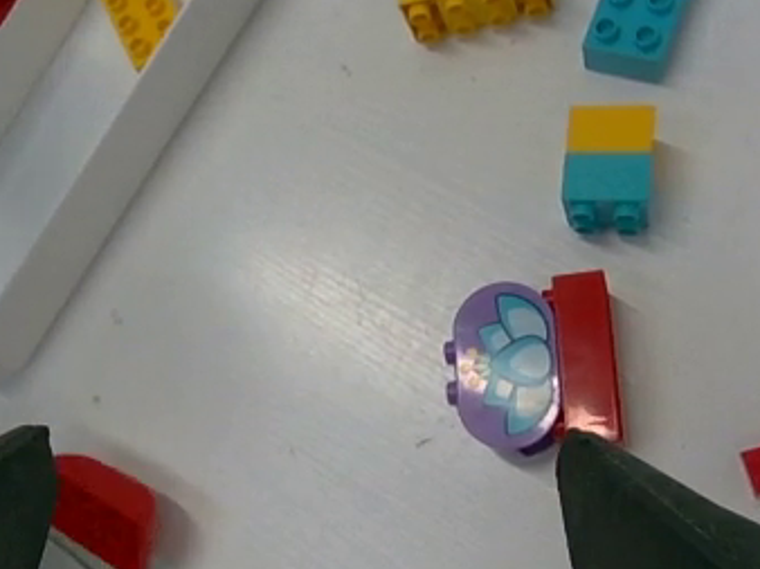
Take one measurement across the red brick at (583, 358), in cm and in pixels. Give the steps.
True size: about 2.0 cm
Endpoints: (561, 362), (616, 354)
Apparent size = sqrt((616 - 561)^2 + (362 - 354)^2) = 56 px
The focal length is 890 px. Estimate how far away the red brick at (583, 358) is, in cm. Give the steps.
Distance = focal length * true size / apparent size = 890 * 2.0 / 56 = 31.8 cm
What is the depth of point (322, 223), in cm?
39.9
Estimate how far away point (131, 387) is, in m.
0.414
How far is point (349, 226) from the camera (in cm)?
39.4
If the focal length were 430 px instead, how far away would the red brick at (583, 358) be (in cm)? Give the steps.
Distance = focal length * true size / apparent size = 430 * 2.0 / 56 = 15.4 cm
